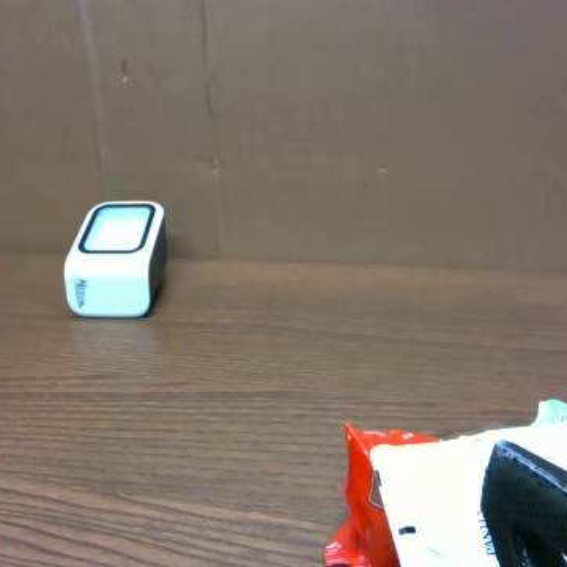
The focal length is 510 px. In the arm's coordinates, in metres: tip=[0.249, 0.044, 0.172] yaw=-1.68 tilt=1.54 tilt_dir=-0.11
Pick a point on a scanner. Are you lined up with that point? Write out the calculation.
Scanner: at (117, 259)
Going straight down, the gripper lands: below the picture
Offset right in the picture ≈ -0.127 m
Offset up in the picture ≈ 0.404 m
Picture right, in the arm's axes = (cos(yaw), sin(yaw)) = (cos(-1.68), sin(-1.68)) = (-0.109, -0.994)
Picture up, in the arm's axes = (-sin(yaw), cos(yaw)) = (0.994, -0.109)
Move = offset right · picture right + offset up · picture up = -0.127 · (-0.109, -0.994) + 0.404 · (0.994, -0.109) = (0.415, 0.082) m
New position = tip + move = (0.249, 0.044) + (0.415, 0.082) = (0.664, 0.126) m
Length of the move = √(0.415² + 0.082²) = 0.423 m
Lined up (within 0.02 m)? 0.423 ≥ 0.02, so no
